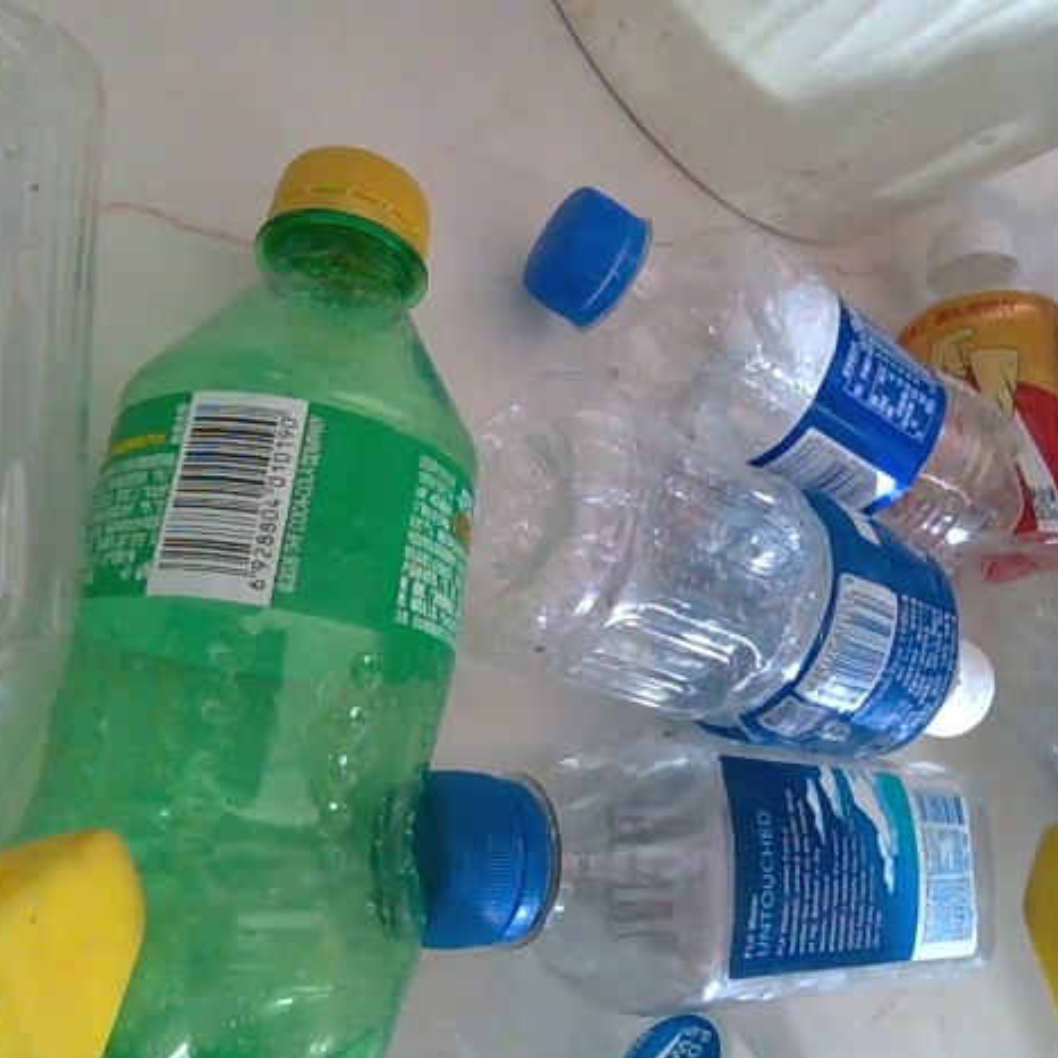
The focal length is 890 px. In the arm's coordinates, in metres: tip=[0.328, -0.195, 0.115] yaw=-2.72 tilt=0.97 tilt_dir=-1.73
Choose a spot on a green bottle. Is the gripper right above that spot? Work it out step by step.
Green bottle: pixel (250, 707)
Going straight down, the gripper lands at: (384, 862)
Error right in the picture ≈ -0.023 m
Error up in the picture ≈ 0.020 m
Picture right, in the arm's axes = (cos(yaw), sin(yaw)) = (cos(-2.72), sin(-2.72)) = (-0.912, -0.409)
Picture up, in the arm's axes = (-sin(yaw), cos(yaw)) = (0.409, -0.912)
Move = error right · picture right + error up · picture up = -0.023 · (-0.912, -0.409) + 0.020 · (0.409, -0.912) = (0.029, -0.009) m
Goal = tip + move = (0.328, -0.195) + (0.029, -0.009) = (0.357, -0.204) m
Distance to move = √(0.029² + (-0.009)²) = 0.030 m
Lined up (within 0.02 m)? 0.030 ≥ 0.02, so no
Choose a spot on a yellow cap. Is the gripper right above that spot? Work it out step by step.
Yellow cap: pixel (329, 180)
Going straight down, the gripper lands at: (384, 862)
Error right in the picture ≈ -0.013 m
Error up in the picture ≈ 0.117 m
Picture right, in the arm's axes = (cos(yaw), sin(yaw)) = (cos(-2.72), sin(-2.72)) = (-0.912, -0.409)
Picture up, in the arm's axes = (-sin(yaw), cos(yaw)) = (0.409, -0.912)
Move = error right · picture right + error up · picture up = -0.013 · (-0.912, -0.409) + 0.117 · (0.409, -0.912) = (0.060, -0.101) m
Goal = tip + move = (0.328, -0.195) + (0.060, -0.101) = (0.388, -0.296) m
Distance to move = √(0.060² + (-0.101)²) = 0.117 m
Lined up (within 0.02 m)? 0.117 ≥ 0.02, so no
